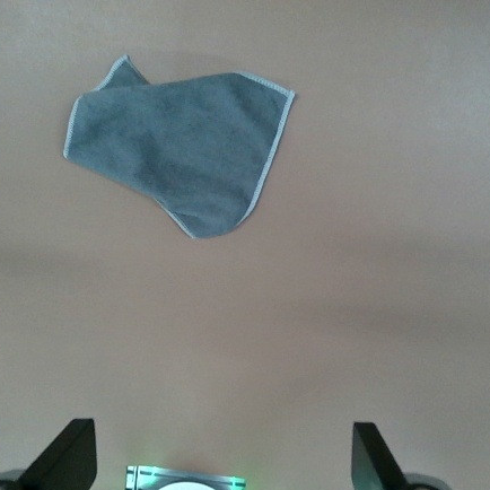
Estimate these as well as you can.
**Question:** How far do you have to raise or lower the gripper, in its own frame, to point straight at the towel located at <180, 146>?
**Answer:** 17.1 centimeters up.

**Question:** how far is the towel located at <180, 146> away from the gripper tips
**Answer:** 44.0 centimeters.

